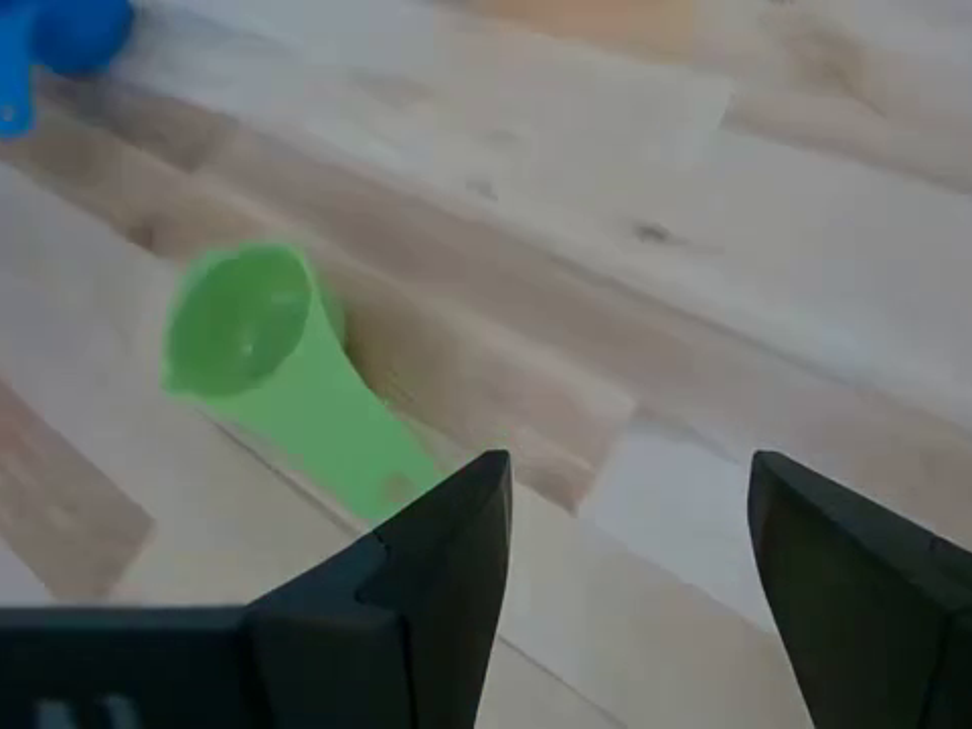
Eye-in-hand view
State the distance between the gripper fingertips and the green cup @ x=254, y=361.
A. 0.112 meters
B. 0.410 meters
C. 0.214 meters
C
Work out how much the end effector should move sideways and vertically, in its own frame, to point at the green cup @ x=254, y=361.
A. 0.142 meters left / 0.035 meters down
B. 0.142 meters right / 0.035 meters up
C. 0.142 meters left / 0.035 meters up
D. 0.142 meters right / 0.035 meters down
A
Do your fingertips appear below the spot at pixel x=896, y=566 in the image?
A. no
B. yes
A
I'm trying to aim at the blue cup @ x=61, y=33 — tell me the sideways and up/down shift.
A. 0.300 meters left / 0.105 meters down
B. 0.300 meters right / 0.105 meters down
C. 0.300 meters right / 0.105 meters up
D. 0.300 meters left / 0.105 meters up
D
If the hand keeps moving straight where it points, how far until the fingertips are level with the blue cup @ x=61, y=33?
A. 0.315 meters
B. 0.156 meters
A
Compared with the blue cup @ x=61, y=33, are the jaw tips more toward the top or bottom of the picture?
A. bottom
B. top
A
